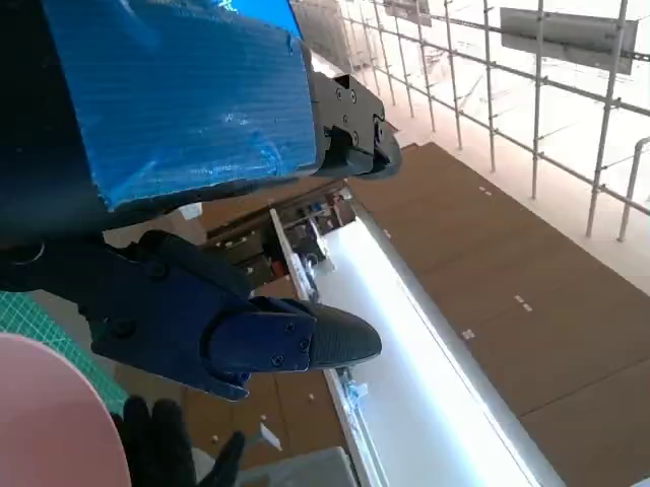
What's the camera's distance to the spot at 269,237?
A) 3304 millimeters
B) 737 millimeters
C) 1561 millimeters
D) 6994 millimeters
A
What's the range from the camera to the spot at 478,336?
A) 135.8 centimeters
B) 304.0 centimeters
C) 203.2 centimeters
C
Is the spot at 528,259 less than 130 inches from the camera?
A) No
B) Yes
B
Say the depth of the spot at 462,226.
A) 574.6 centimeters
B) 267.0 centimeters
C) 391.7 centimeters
B
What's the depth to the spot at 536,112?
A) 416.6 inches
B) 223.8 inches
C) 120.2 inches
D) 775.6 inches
C
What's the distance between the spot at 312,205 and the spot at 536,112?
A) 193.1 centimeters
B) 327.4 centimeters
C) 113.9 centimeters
A
